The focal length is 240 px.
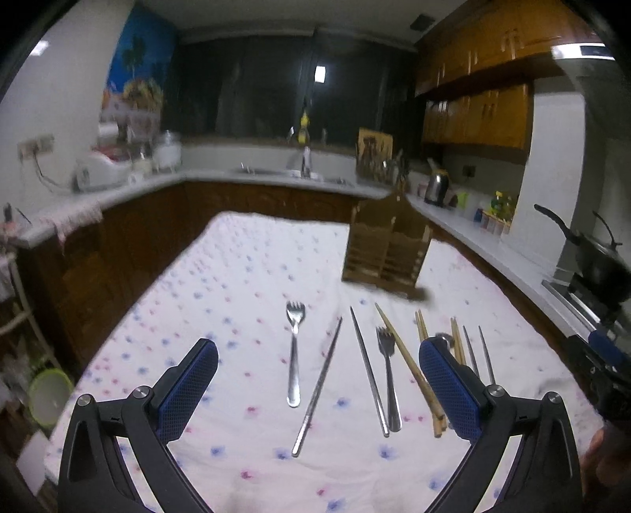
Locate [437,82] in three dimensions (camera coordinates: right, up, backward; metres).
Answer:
(0.902, 1.327, -1.316)

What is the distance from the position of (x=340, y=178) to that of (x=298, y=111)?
0.664 metres

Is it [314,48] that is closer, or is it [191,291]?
[191,291]

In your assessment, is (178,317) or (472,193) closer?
(178,317)

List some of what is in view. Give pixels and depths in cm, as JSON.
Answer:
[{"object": "fork", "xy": [294, 350], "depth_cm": 29.6}, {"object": "steel chopstick", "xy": [318, 388], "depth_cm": 24.8}, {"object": "wooden chopstick", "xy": [411, 368], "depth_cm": 28.6}]

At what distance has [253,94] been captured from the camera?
1700 millimetres

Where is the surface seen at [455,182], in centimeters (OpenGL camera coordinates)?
(115.2, 65.7, -174.9)

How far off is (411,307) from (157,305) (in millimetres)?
422

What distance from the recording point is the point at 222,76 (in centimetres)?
163.4

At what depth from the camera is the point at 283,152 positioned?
175.9cm

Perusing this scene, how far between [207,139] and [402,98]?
1.665m

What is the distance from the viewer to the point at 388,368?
28.5cm

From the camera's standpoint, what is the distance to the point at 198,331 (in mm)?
292

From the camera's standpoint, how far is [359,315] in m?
0.386

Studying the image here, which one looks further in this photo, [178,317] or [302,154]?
[302,154]

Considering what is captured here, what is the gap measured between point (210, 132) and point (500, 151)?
88.74 inches

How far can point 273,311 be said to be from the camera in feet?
1.180

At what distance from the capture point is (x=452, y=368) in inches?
2.85
